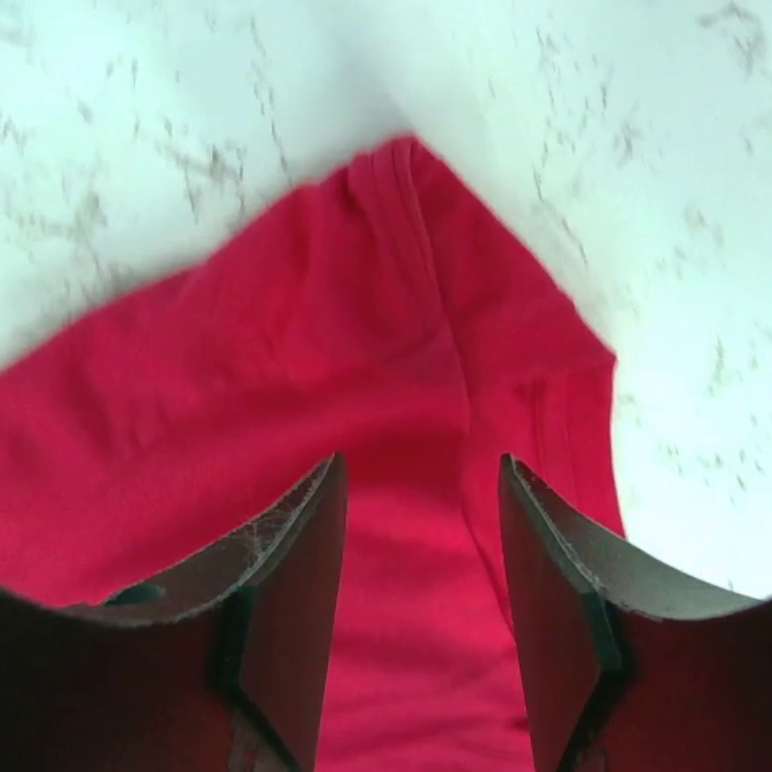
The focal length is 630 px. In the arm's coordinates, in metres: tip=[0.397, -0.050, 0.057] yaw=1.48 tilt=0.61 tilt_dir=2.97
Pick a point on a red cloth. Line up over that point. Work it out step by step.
Red cloth: pixel (375, 322)
Going straight down, the gripper lands at: (414, 426)
Error right in the image ≈ -0.010 m
Error up in the image ≈ 0.031 m
Image right, in the arm's axes = (cos(yaw), sin(yaw)) = (cos(1.48), sin(1.48)) = (0.091, 0.996)
Image up, in the arm's axes = (-sin(yaw), cos(yaw)) = (-0.996, 0.091)
Move = error right × image right + error up × image up = -0.010 × (0.091, 0.996) + 0.031 × (-0.996, 0.091) = (-0.032, -0.007) m
Goal = tip + move = (0.397, -0.050) + (-0.032, -0.007) = (0.365, -0.057) m
Length of the move = √((-0.032)² + (-0.007)²) = 0.033 m
Lined up before moving (within 0.02 m)? 0.033 ≥ 0.02, so no
